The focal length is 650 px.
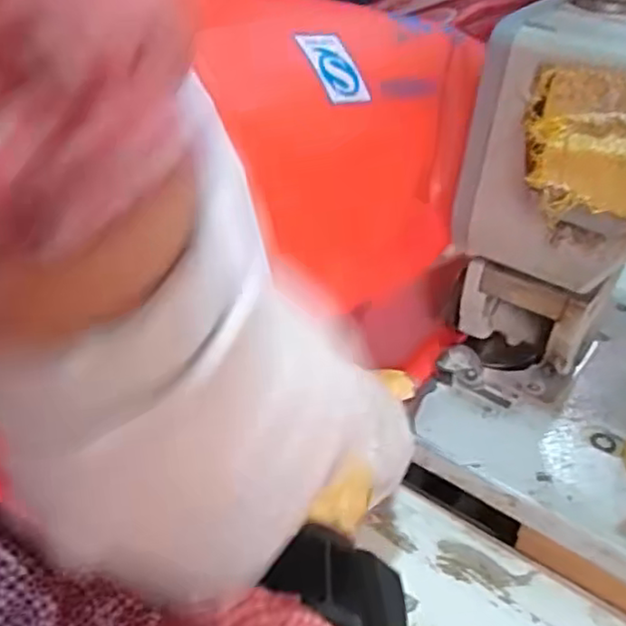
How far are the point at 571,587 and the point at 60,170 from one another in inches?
14.37

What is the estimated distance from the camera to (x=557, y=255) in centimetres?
34.0

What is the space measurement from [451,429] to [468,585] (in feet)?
0.288

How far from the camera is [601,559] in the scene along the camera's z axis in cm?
32.2

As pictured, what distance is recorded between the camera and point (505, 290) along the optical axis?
380mm

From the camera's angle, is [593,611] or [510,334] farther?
[510,334]

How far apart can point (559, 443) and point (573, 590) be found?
0.082m

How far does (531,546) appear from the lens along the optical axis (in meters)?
0.371

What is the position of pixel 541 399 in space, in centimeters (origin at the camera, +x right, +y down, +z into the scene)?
(14.0, 5.5, 40.0)

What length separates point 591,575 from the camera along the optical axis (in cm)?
36.0

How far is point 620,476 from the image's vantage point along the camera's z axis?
353 millimetres

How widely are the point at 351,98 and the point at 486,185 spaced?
8.8cm

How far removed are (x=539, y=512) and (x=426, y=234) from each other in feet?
0.527

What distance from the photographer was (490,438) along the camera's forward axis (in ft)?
1.214

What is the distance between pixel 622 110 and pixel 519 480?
0.185 meters

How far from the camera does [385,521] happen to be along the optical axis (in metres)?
0.381

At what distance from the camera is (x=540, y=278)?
357mm

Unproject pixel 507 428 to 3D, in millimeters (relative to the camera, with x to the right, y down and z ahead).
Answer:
(114, 69, 378)

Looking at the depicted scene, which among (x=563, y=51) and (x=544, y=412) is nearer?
(x=563, y=51)

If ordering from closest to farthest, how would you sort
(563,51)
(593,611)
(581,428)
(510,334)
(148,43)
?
(148,43) → (563,51) → (593,611) → (581,428) → (510,334)

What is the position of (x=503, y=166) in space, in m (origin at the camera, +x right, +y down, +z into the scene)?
(0.094, -0.071, 0.336)

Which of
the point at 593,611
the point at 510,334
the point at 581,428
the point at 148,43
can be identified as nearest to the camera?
the point at 148,43
